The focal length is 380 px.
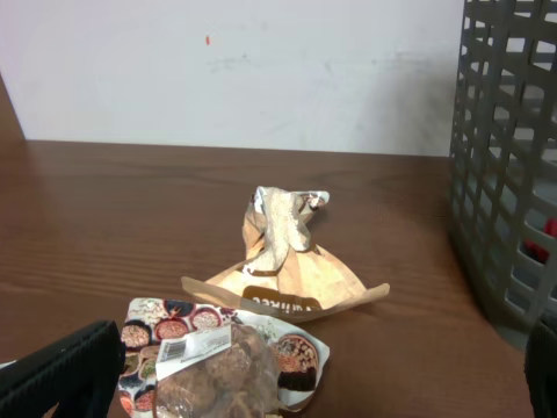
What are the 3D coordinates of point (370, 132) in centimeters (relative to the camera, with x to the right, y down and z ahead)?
(14.6, -12.0, 58.9)

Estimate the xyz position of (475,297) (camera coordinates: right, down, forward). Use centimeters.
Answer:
(17.9, 8.1, 33.2)

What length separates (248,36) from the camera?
538 mm

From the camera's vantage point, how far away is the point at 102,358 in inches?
3.48

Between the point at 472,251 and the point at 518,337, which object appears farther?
the point at 472,251

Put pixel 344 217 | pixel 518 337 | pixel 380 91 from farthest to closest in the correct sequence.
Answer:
pixel 380 91 > pixel 344 217 > pixel 518 337

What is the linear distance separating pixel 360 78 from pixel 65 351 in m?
0.542

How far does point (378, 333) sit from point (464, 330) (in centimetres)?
7.2

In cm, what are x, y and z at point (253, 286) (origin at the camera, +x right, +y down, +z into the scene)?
(-1.9, 6.1, 30.1)

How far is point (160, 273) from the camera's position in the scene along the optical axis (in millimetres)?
376

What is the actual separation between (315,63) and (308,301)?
0.369 metres

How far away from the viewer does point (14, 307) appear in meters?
0.343

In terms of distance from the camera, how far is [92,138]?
669 millimetres

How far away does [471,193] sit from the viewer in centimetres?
32.6

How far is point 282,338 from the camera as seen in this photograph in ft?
0.866

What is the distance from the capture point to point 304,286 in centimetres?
32.7

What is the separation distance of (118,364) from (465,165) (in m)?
0.335

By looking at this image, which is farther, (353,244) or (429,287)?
(353,244)

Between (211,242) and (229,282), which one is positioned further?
(211,242)

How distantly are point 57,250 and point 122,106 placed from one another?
0.302 metres

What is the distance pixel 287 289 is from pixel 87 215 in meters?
0.292

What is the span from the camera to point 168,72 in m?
0.585

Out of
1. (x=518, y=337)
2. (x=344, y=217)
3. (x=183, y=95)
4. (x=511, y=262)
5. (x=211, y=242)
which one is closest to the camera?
(x=511, y=262)
